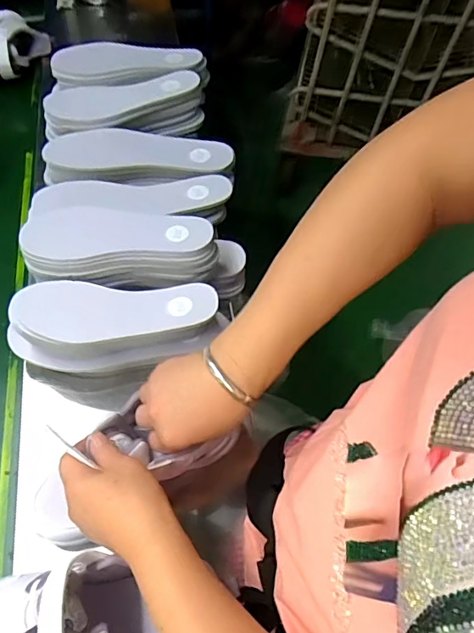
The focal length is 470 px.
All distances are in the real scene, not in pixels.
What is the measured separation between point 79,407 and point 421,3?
54.94 inches

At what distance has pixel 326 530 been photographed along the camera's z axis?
266 millimetres

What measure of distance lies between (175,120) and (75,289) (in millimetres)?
364

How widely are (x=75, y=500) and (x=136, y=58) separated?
0.649m

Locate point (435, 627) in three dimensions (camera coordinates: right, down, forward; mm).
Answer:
(65, 105, 160)

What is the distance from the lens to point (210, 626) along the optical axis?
0.237 metres

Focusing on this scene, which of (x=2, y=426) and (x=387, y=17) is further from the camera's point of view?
(x=387, y=17)

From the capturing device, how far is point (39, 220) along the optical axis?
17.92 inches

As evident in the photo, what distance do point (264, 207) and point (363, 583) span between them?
1.591 metres

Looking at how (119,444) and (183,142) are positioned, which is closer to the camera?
(119,444)

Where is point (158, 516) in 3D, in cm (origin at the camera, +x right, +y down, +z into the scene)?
(-4.9, 12.6, 27.9)

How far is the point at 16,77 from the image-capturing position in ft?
2.593

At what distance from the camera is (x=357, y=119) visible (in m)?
1.676

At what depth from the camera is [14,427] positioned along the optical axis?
1.513 feet

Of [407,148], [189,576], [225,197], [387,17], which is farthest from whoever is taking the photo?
[387,17]

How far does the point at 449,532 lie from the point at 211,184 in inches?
19.97

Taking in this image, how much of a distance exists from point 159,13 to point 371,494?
1.111m

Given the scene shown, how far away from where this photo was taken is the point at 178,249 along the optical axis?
0.466 m

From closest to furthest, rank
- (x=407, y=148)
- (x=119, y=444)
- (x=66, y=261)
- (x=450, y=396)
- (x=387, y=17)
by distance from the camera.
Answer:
(x=450, y=396) < (x=407, y=148) < (x=119, y=444) < (x=66, y=261) < (x=387, y=17)

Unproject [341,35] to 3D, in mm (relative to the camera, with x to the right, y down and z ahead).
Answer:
(266, -764, 1487)

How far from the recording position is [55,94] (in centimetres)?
69.2

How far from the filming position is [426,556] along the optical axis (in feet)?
0.581
